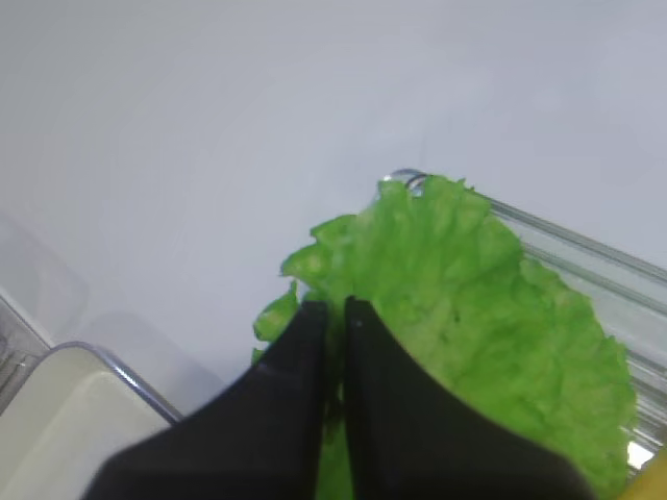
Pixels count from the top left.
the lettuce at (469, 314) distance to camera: 0.176m
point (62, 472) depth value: 0.270m
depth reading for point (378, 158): 0.279m
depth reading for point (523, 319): 0.181m
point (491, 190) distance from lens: 0.249m
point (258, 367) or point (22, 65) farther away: point (22, 65)
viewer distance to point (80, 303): 0.312m
